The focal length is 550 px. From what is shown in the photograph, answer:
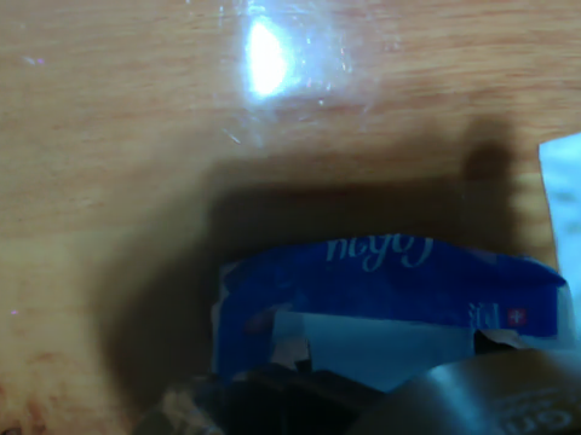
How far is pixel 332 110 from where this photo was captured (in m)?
0.237

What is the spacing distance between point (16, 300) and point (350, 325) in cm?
14.9

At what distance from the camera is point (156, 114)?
0.768 ft

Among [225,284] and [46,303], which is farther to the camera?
[46,303]

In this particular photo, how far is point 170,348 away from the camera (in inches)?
9.90

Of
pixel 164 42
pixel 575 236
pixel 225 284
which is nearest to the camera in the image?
pixel 225 284

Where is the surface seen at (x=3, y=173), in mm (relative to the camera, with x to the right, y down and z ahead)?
(-122, -19, 235)

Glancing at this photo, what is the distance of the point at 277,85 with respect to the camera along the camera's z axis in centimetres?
23.4

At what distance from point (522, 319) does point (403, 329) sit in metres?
0.049

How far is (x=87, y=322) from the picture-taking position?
0.813ft

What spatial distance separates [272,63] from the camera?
9.16 inches

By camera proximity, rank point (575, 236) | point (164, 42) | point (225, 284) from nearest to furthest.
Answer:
1. point (225, 284)
2. point (164, 42)
3. point (575, 236)

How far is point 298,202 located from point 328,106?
1.71 inches

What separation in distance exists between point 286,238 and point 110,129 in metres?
0.089

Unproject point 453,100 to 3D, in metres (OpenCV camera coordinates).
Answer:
(0.071, -0.051, 0.239)

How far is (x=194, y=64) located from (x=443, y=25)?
10.7cm

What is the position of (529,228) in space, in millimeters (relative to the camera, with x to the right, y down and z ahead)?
(109, 5, 249)

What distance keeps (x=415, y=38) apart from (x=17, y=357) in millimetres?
225

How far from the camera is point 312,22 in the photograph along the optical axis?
23.1 centimetres

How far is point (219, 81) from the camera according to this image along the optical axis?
0.764 ft

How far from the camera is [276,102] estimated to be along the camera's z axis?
235 millimetres

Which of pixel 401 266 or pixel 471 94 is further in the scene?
pixel 471 94
